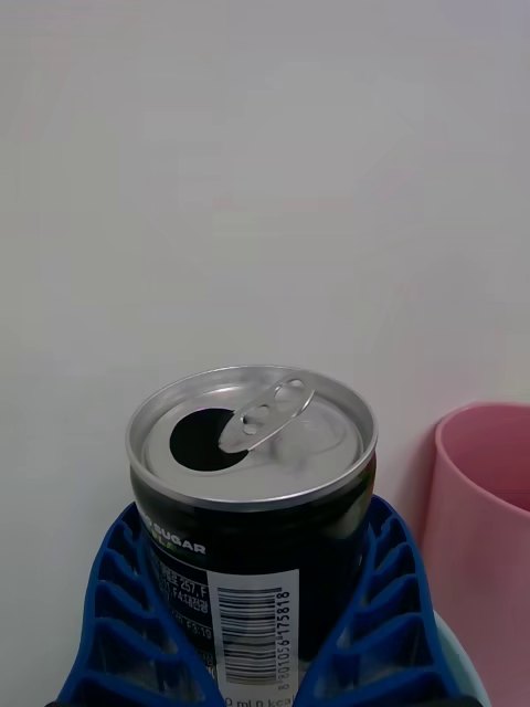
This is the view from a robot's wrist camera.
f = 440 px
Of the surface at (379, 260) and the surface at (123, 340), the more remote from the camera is the surface at (379, 260).
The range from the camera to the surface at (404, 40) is 245mm.
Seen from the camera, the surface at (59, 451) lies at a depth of 236mm.
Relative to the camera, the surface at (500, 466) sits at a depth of 427mm.
